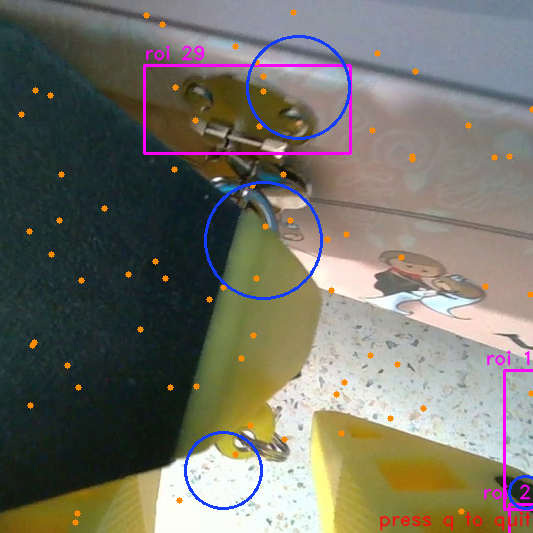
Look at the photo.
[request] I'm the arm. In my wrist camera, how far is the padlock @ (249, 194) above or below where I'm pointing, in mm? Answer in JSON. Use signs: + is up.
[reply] {"up_mm": 47}
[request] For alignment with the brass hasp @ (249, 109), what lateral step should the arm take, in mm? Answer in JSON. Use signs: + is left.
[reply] {"left_mm": -2}
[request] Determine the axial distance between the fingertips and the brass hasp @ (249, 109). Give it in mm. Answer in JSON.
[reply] {"result_mm": 7}
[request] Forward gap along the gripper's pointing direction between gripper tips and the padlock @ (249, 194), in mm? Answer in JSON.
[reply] {"result_mm": 17}
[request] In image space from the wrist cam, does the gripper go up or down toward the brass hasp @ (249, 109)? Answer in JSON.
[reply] {"result": "up"}
